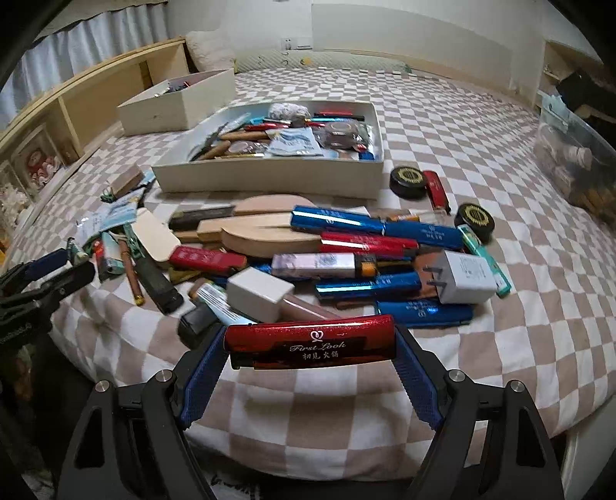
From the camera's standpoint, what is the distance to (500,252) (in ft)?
0.641

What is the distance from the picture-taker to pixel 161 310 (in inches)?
6.67

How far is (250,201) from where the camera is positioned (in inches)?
9.07

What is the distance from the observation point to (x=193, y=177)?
269 millimetres

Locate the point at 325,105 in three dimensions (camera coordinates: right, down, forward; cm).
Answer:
(3.1, -31.8, 39.5)

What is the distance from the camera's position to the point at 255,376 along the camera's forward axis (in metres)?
0.143

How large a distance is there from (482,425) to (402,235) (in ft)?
0.556

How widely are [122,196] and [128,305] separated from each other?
23.7 centimetres

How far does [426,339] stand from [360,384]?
0.057 metres

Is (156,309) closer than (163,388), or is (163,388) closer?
(163,388)

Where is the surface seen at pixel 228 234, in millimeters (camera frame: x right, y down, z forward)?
(-69, -26, 193)

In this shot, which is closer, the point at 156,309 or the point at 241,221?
the point at 156,309

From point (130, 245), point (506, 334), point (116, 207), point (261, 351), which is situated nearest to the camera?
point (261, 351)

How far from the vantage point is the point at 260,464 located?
11.2cm

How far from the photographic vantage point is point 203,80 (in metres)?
0.434

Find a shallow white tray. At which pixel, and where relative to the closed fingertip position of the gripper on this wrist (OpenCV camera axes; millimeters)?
[270,179], offset (-47, -134, 129)

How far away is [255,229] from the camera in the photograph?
0.202 meters

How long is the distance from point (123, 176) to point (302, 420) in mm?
448

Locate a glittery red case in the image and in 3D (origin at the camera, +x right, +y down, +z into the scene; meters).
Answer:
(310, 340), at (0.000, 0.033, 0.099)
